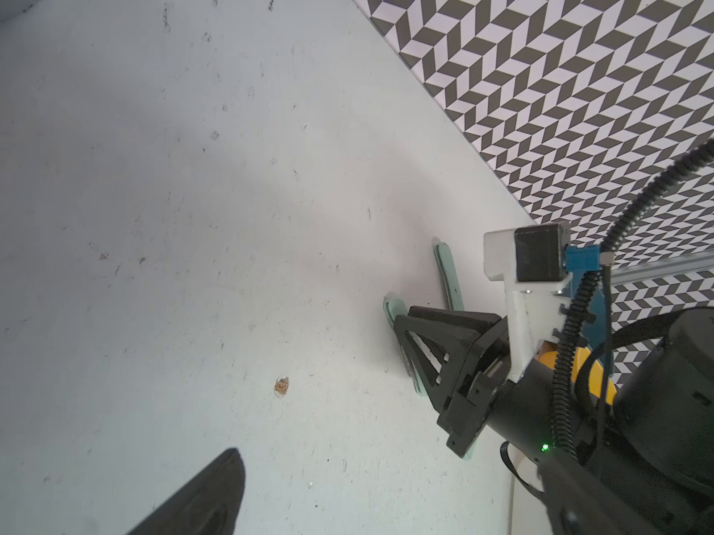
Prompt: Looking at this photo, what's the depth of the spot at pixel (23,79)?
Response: 0.165 m

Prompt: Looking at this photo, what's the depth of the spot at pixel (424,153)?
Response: 0.389 m

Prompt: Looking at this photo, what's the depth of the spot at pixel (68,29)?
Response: 0.181 m

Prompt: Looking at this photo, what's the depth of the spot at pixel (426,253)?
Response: 0.347 m

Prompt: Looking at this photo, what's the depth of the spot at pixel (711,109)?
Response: 0.384 m

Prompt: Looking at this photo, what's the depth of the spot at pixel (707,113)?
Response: 0.391 m

